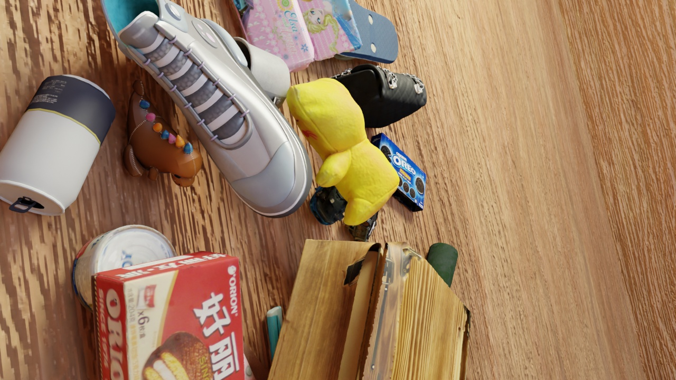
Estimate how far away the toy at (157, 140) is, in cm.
48.0
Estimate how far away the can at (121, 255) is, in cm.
45.8
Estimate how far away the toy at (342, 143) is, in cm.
63.1
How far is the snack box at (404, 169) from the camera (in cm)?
87.7
